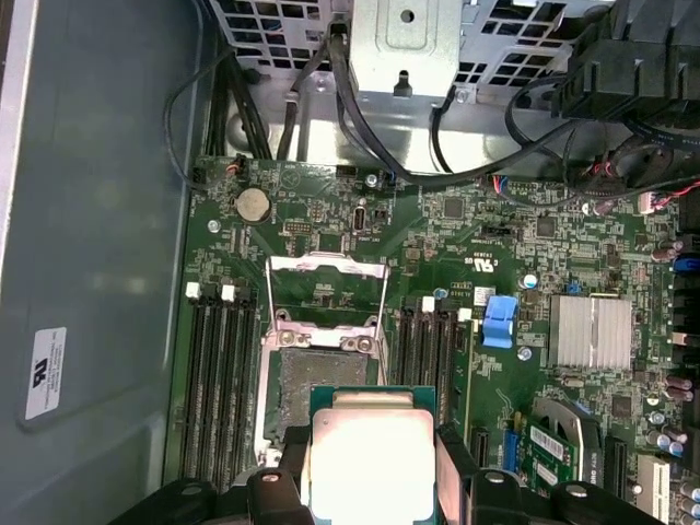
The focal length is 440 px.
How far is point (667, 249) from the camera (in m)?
0.26
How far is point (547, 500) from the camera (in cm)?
10.6
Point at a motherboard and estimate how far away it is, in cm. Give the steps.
Location: (329, 273)
Edges: (179, 320), (671, 355)
Size in pixels = sqrt((671 - 179)^2 + (355 - 320)^2) = 493 px
Physical size: about 30.0 cm
Distance = focal length * physical size / size in pixels = 440 * 30.0 / 493 = 26.8 cm
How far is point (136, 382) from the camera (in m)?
0.22
